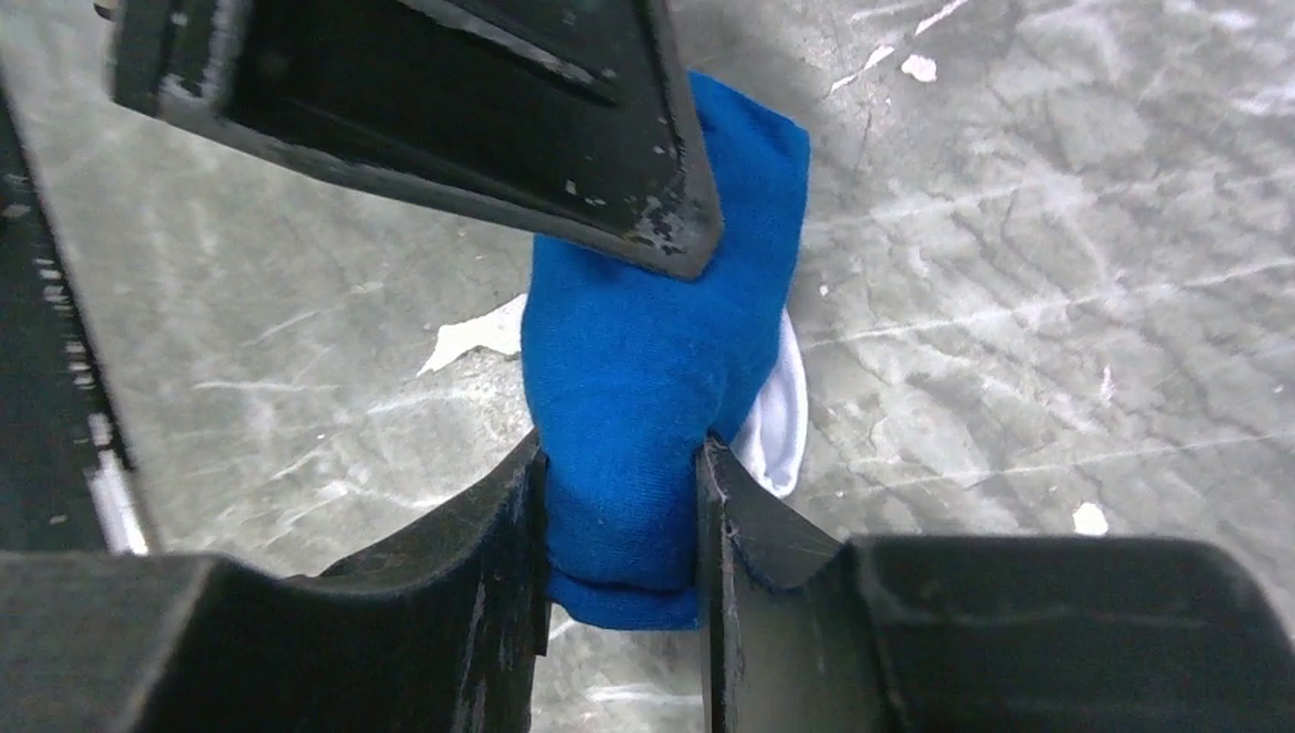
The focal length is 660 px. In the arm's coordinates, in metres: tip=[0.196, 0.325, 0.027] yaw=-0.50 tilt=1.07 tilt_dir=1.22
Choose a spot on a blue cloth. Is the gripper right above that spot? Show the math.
Blue cloth: pixel (649, 347)
Where the gripper would land: (633, 446)
Offset right in the picture ≈ 0.011 m
Offset up in the picture ≈ 0.017 m
Picture right, in the arm's axes = (cos(yaw), sin(yaw)) = (cos(-0.50), sin(-0.50)) = (0.878, -0.479)
Picture up, in the arm's axes = (-sin(yaw), cos(yaw)) = (0.479, 0.878)
Move = offset right * picture right + offset up * picture up = 0.011 * (0.878, -0.479) + 0.017 * (0.479, 0.878) = (0.018, 0.010) m
Goal = tip + move = (0.196, 0.325) + (0.018, 0.010) = (0.214, 0.335) m
Length of the move = sqrt(0.018^2 + 0.010^2) = 0.021 m
Lined up (within 0.02 m)? 0.021 >= 0.02, so no
